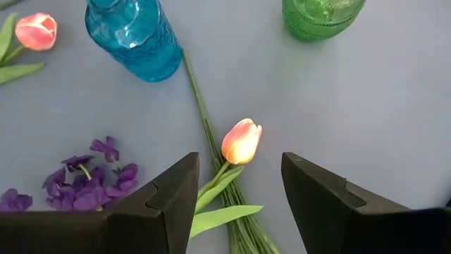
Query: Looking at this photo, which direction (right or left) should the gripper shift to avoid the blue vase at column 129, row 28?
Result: right
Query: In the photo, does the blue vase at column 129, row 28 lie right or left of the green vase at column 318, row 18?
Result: left
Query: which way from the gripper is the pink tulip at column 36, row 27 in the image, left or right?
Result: left
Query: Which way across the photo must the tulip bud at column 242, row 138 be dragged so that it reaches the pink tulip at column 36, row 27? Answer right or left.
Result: left
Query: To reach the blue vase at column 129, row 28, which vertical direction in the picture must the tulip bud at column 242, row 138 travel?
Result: up
